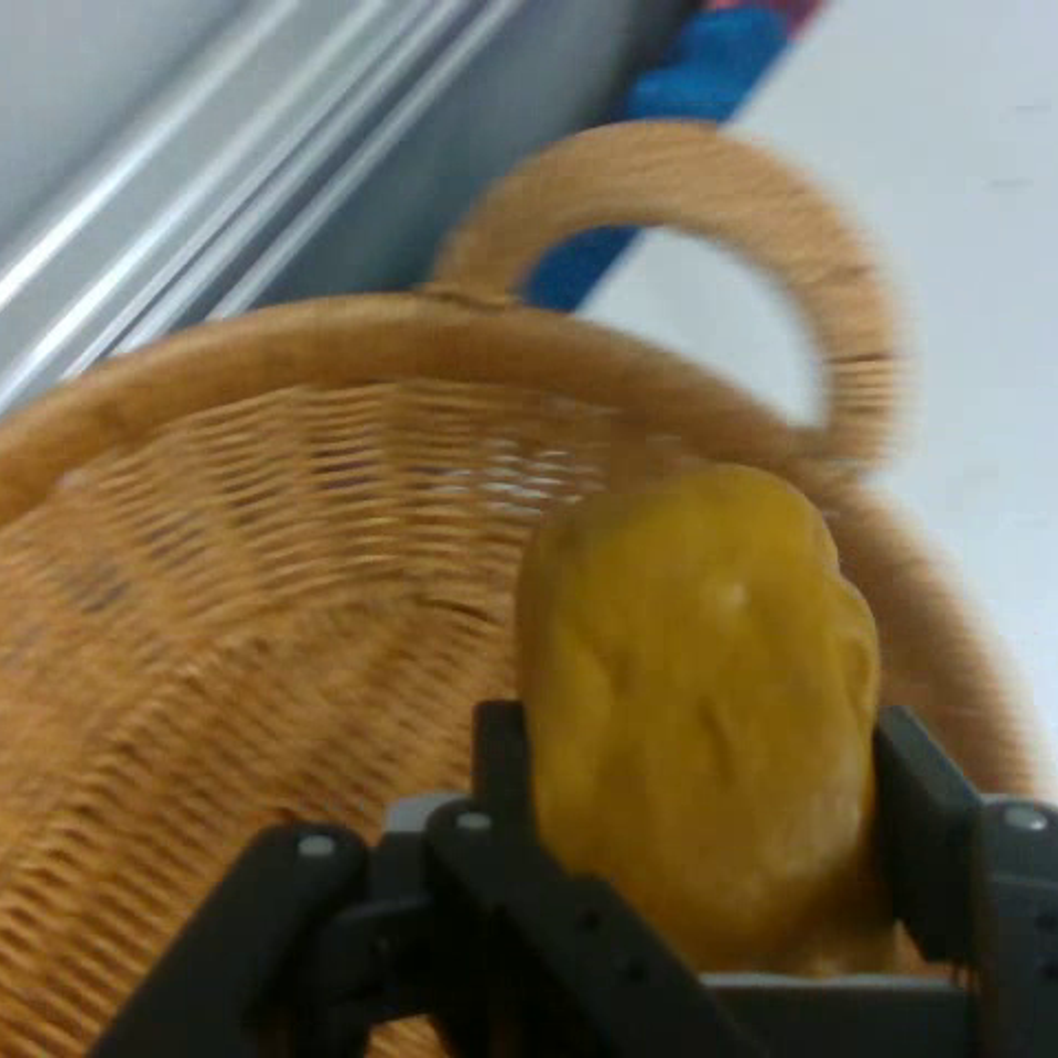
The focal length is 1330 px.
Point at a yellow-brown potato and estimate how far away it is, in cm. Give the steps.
Pixel: (702, 706)
Endpoints: (527, 728), (875, 712)
Span in pixels = sqrt((875 - 527)^2 + (728 - 712)^2) = 348 px
Actual span ≈ 4.1 cm
Depth = focal length * actual span / span in pixels = 1330 * 4.1 / 348 = 15.7 cm
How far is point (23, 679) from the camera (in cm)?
32.6
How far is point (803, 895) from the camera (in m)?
0.15
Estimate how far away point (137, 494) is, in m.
0.33
